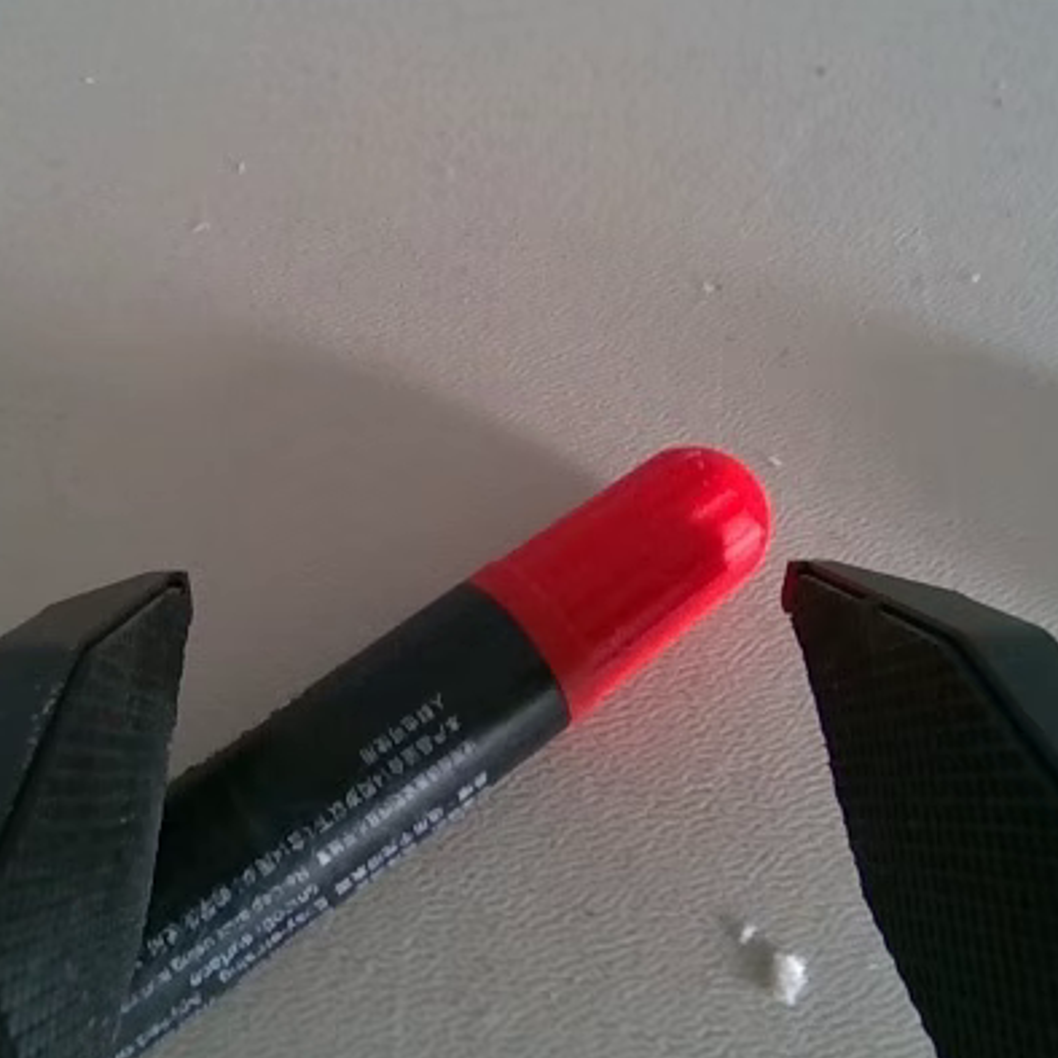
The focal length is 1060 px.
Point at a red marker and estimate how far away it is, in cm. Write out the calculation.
Location: (275, 828)
Endpoints: (351, 662), (463, 810)
Size in the image = √((463 - 351)² + (810 - 662)²) = 186 px
True size ≈ 2.0 cm
Depth = focal length × true size / size in the image = 1060 × 2.0 / 186 = 11.4 cm
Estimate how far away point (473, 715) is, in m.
0.11
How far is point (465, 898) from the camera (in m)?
0.12
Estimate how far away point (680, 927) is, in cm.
11.3
